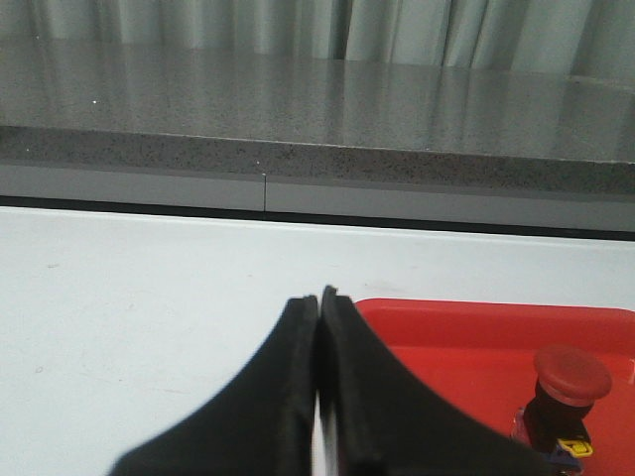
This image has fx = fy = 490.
[request] Less than 33cm between the lens and the point at x=255, y=139?
[reply] no
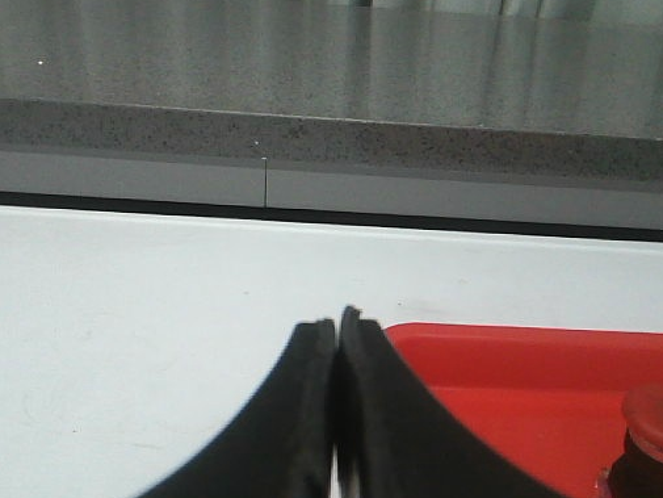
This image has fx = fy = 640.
[request] Less than 70cm between the lens and the point at x=108, y=96?
[reply] yes
